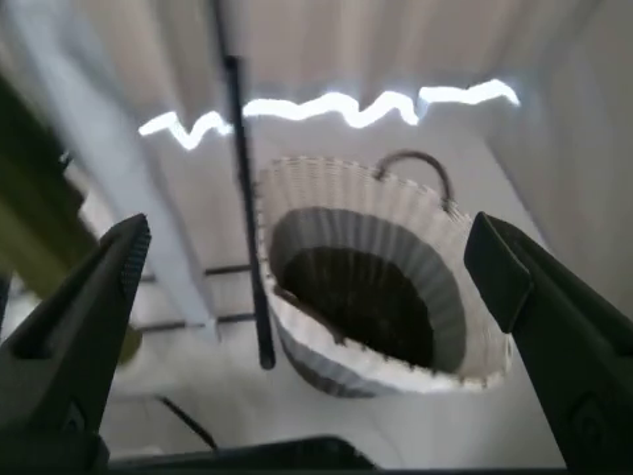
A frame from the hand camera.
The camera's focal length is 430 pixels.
Prompt: Who's closer to the camera, the point at 231,432 or the point at 174,32?
Response: Going with the point at 231,432.

Prompt: For the point at 388,293 and the point at 542,217, whose distance to the camera is larger?
Response: The more distant is the point at 542,217.

Prompt: If you measured from the camera, would the point at 178,190 or the point at 311,210 be closer?
Response: The nearer one is the point at 311,210.

Prompt: Depth reading at the point at 326,395?
Response: About 103.7 cm from the camera.

